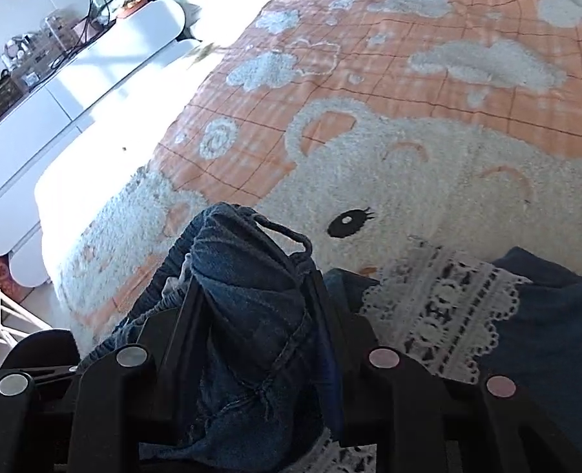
The 3D distance between the spot at pixel (407, 319) and the spot at pixel (79, 93) comes to 140.2 centimetres.
Along the depth axis, the spot at pixel (120, 11) lies beyond the spot at pixel (407, 319) by 104.2 centimetres.
Comparing the spot at pixel (120, 92) with the spot at pixel (268, 165), the nearer to the camera is the spot at pixel (268, 165).
Measured from the camera, the spot at pixel (79, 93) is 119.7 centimetres away.
The distance from the camera to the spot at pixel (22, 163) is 114.5 centimetres.
